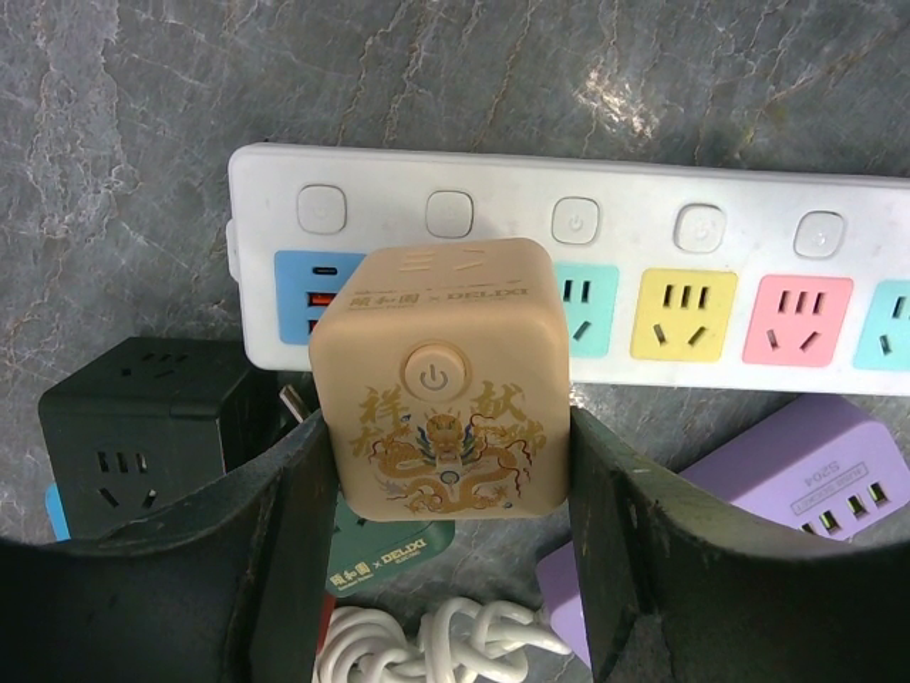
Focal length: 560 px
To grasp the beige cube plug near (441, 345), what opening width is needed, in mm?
It measures about 55 millimeters.

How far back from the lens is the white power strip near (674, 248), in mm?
Approximately 188 millimeters.

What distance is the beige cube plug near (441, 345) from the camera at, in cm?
Around 11.6 centimeters.

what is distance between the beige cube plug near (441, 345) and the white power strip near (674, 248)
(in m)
Estimated: 0.110 meters.

